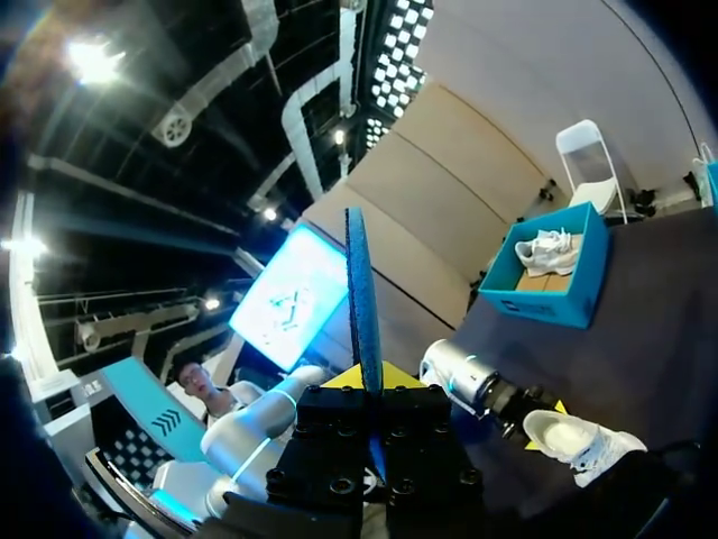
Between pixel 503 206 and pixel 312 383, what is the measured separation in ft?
8.568

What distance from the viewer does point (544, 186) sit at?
219.1cm

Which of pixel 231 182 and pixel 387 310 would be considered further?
pixel 231 182

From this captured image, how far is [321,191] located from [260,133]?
9.135ft

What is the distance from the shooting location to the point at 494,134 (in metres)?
2.098

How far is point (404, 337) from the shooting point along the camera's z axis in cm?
205.1

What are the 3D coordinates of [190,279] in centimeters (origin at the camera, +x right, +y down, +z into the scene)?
(-456.1, 7.0, 453.1)

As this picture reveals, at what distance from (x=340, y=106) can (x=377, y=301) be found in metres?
5.270

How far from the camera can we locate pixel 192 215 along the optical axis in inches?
149.61

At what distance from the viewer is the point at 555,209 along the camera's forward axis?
1.805 metres

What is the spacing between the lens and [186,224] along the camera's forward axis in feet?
12.361

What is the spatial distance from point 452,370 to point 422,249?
6.301ft

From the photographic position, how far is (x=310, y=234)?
181.9 centimetres

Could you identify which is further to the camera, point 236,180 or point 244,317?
point 236,180

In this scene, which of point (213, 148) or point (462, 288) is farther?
point (213, 148)

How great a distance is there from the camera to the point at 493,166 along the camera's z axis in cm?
221.7

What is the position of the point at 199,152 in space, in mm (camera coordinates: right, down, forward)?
(-3236, -2281, 2998)
